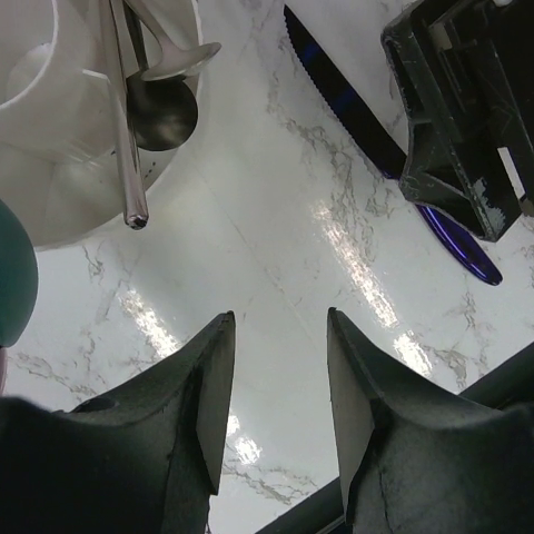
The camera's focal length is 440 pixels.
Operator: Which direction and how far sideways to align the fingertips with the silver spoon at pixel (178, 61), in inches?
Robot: left 1.4 in
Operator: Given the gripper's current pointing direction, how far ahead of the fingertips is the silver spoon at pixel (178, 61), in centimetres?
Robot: 7.5 cm
